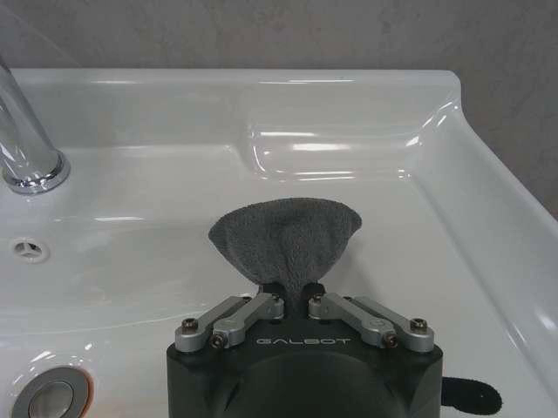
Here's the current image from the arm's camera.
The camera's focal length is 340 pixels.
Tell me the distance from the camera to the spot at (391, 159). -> About 34.6 centimetres
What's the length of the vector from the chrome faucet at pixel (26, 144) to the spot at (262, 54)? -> About 22.0 centimetres
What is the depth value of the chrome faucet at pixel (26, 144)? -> About 27.6 centimetres
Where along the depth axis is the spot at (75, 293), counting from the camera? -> About 31.5 centimetres
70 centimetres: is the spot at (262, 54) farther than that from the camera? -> Nope
